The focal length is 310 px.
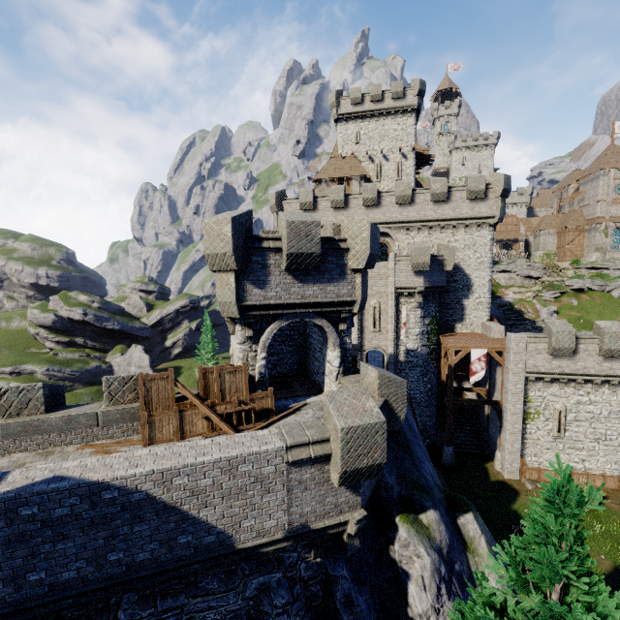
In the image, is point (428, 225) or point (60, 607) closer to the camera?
point (60, 607)

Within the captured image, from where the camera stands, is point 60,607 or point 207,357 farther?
point 207,357

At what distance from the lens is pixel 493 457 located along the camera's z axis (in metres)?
25.3

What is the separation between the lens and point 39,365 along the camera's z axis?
4838cm

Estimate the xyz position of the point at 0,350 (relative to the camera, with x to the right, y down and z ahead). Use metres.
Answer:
(-51.73, 6.72, 51.81)

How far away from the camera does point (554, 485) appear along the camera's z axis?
4.83 metres

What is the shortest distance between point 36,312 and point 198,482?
6211 cm

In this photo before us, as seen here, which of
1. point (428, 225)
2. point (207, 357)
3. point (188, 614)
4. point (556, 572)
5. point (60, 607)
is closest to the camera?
point (556, 572)

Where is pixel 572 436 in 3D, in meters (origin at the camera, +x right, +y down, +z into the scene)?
(18.85, 9.09, 22.30)

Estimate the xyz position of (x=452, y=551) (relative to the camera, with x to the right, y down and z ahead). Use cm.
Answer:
(495, 838, 1074)

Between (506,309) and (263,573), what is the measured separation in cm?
5187

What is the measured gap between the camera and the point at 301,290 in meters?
12.2

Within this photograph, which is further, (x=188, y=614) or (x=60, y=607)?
(x=188, y=614)

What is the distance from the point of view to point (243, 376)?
37.8 ft

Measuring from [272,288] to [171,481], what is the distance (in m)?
6.90

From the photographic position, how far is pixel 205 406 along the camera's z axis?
10648mm

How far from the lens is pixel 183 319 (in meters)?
65.4

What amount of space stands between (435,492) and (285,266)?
10.4 m

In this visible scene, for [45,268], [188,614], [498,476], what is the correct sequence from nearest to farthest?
[188,614]
[498,476]
[45,268]

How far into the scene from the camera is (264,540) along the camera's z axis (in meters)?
8.10

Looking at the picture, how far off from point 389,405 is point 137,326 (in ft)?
200

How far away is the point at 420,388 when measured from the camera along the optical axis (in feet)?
87.3

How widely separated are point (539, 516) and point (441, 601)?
7104mm
